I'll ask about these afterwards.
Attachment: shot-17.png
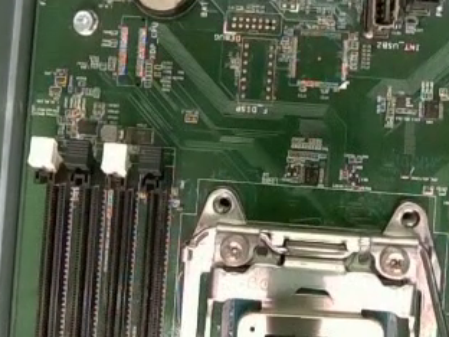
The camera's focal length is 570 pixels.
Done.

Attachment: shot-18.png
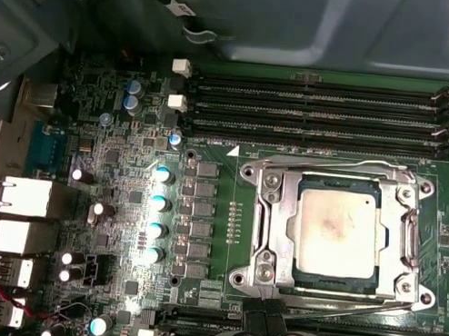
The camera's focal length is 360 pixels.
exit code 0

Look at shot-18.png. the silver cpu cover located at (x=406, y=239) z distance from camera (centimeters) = 18
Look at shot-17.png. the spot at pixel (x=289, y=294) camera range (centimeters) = 17
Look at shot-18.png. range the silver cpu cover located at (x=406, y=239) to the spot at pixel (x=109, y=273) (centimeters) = 15
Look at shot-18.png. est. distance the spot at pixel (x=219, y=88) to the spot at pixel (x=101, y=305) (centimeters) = 13
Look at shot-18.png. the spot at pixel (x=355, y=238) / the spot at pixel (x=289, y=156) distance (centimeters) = 5
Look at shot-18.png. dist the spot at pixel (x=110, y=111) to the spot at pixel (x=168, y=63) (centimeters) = 4
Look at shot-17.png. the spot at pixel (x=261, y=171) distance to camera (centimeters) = 17
